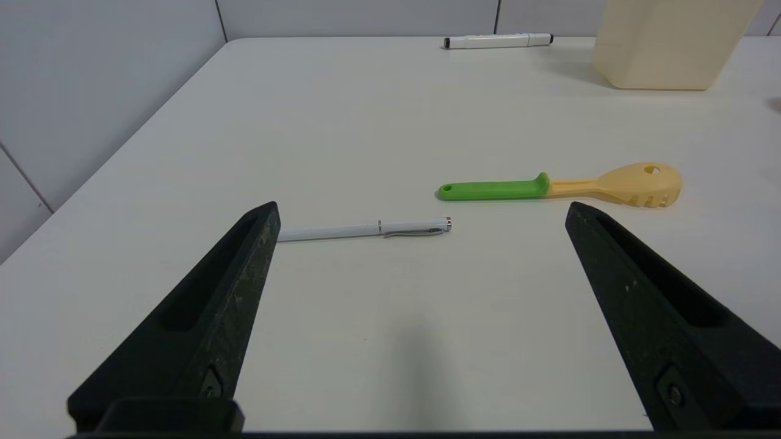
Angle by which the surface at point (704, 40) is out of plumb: 5°
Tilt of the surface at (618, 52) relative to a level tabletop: 89°
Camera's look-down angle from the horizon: 41°
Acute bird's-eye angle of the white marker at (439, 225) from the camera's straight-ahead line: 87°
